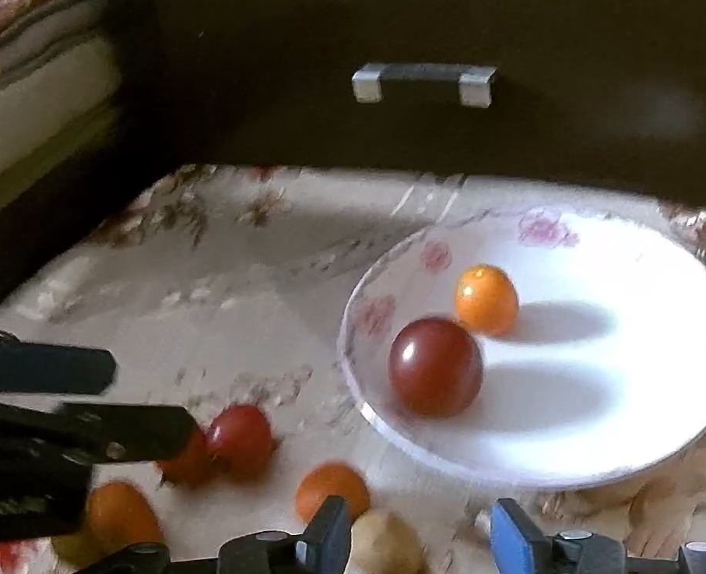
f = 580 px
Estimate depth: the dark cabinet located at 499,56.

30.8 cm, roughly.

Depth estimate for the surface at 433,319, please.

Close to 22.5 cm.

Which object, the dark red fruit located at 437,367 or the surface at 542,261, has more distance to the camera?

Looks like the surface at 542,261.

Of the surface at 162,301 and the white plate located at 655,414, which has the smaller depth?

The white plate located at 655,414.

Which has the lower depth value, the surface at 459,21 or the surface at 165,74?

It's the surface at 459,21.

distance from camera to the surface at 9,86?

Estimated at 35.9 cm.

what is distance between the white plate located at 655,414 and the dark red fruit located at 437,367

That's roughly 9.0 cm.

